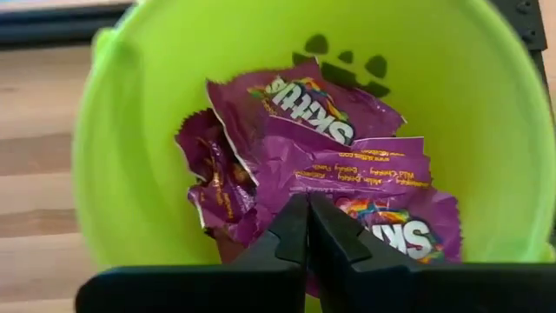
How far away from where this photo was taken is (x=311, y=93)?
132 mm

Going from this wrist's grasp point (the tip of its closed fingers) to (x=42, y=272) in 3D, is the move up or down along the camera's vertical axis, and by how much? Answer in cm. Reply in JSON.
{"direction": "down", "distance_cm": 6.3}

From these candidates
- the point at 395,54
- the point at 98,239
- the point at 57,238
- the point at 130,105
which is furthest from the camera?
the point at 57,238

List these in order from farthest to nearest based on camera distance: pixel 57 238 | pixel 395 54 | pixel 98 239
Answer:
1. pixel 57 238
2. pixel 395 54
3. pixel 98 239

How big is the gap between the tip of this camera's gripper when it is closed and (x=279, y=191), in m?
0.014

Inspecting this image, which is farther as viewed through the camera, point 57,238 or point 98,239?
point 57,238

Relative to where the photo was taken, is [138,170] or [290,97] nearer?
[138,170]

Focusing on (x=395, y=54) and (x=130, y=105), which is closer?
(x=130, y=105)

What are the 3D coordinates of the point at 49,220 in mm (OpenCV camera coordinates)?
(-168, 46, 200)

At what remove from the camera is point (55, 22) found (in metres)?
0.207

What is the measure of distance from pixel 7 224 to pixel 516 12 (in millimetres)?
385

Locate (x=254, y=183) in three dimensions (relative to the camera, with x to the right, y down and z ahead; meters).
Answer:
(-0.013, 0.011, 0.123)

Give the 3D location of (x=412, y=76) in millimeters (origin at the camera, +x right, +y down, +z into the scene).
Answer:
(60, -37, 130)

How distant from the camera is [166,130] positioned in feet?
0.408

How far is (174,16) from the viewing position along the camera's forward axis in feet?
0.333

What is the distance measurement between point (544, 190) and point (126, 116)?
0.142 metres

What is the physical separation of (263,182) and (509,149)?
0.089 metres

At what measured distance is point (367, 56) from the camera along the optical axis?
0.448 feet

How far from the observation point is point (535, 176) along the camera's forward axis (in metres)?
0.087

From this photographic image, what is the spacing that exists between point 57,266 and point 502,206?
26.2 cm

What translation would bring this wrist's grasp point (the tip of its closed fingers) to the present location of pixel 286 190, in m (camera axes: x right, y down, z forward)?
(-0.009, -0.005, 0.004)

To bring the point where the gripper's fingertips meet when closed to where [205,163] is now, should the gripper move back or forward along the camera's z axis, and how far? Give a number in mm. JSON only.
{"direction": "forward", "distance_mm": 19}

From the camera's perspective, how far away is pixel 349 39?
5.22 inches

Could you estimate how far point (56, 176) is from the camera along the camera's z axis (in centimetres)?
20.4

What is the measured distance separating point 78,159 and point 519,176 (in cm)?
14.3

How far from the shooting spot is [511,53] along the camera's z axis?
0.306ft

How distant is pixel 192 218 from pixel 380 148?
3.45 inches
